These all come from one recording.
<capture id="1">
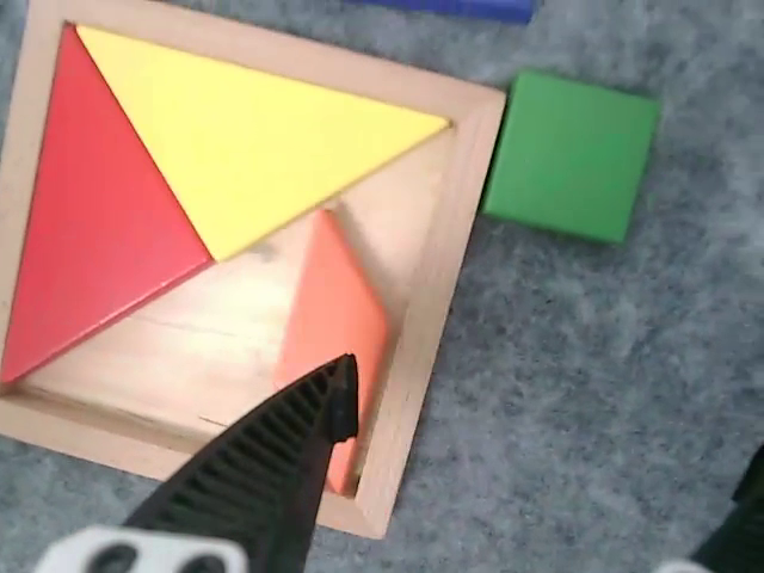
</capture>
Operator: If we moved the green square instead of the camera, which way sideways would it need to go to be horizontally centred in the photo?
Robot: left
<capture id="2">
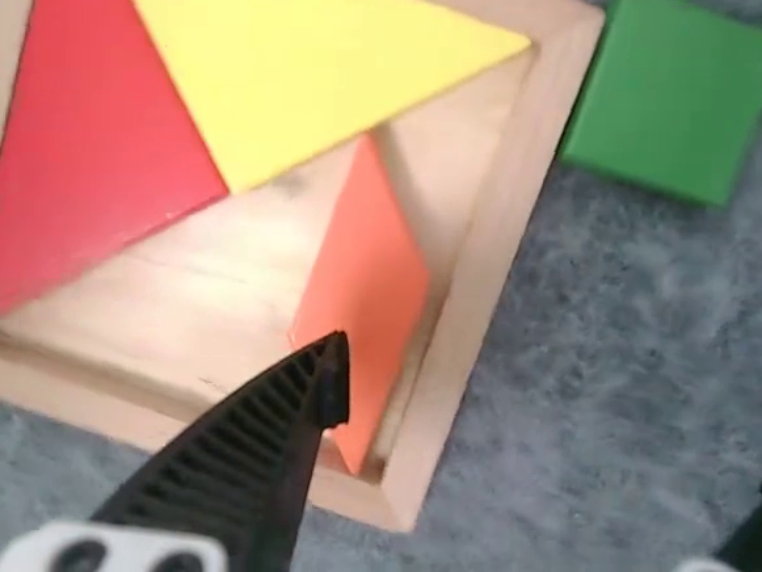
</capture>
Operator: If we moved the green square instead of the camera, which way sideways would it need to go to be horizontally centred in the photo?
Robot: left
